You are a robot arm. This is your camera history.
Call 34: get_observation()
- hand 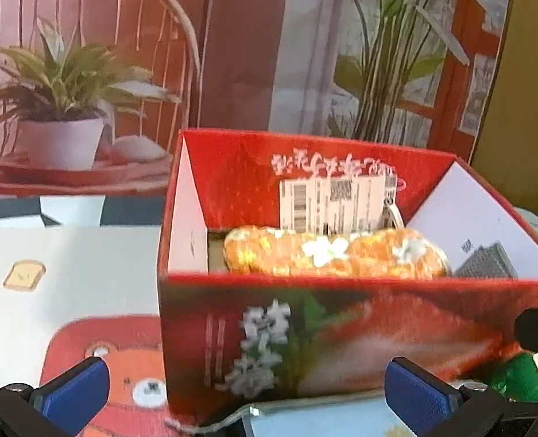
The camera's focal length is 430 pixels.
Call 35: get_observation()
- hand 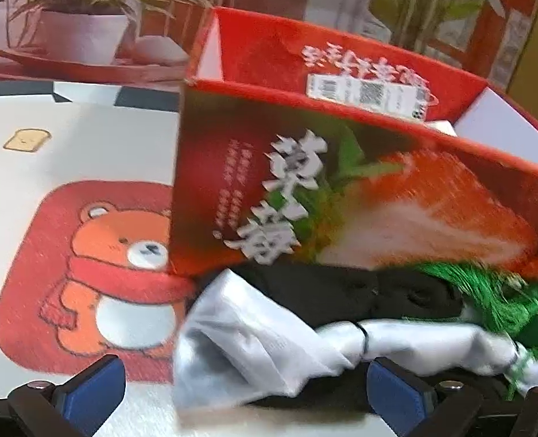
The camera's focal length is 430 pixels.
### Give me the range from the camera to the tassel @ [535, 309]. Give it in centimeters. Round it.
About 23 cm.

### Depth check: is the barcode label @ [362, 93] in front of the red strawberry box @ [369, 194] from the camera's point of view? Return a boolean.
False

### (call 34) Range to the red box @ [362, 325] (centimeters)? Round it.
It's 25 cm away.

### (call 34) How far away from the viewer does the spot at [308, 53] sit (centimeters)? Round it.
It's 62 cm away.

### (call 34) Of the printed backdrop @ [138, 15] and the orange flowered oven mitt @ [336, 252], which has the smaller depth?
The orange flowered oven mitt, by the look of it.

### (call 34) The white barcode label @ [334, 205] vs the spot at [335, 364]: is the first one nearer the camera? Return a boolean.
False

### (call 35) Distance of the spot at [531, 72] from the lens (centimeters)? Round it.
It's roughly 65 cm from the lens.

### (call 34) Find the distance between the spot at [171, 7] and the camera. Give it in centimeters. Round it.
Depth: 54 cm.

